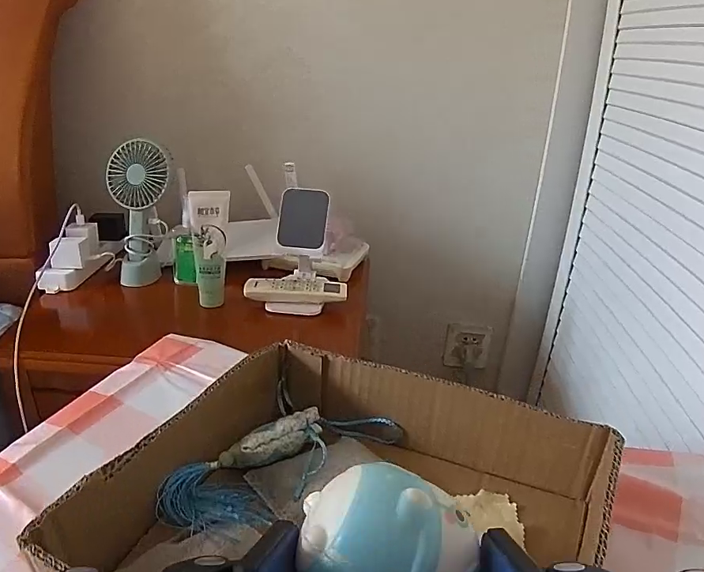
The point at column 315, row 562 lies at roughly twelve centimetres from the camera.
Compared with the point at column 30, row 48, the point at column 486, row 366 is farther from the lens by thirty-six centimetres.
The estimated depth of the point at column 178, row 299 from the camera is eighty centimetres.
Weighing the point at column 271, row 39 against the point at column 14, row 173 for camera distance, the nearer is the point at column 14, row 173.
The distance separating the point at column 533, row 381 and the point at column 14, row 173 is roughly ninety-seven centimetres.
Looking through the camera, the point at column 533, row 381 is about one hundred seven centimetres away.
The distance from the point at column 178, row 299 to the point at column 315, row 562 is seventy-two centimetres.
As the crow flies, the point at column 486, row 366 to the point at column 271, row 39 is seventy-two centimetres.
